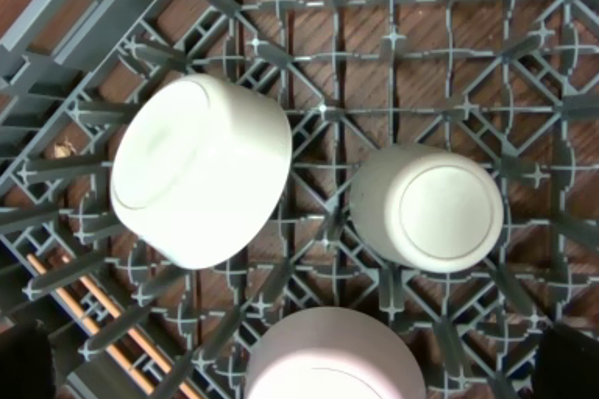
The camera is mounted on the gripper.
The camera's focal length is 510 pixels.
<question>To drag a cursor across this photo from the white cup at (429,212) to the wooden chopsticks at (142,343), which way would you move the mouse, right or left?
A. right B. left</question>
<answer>B</answer>
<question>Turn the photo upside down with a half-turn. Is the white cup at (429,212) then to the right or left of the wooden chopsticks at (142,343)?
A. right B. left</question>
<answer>B</answer>
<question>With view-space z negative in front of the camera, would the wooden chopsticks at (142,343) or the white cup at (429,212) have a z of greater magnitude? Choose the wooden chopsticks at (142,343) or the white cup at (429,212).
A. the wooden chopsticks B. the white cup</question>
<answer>A</answer>
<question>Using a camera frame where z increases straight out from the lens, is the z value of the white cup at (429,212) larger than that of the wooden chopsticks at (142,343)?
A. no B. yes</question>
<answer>A</answer>
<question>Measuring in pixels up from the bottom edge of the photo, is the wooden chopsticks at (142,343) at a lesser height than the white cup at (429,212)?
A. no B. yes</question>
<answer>B</answer>
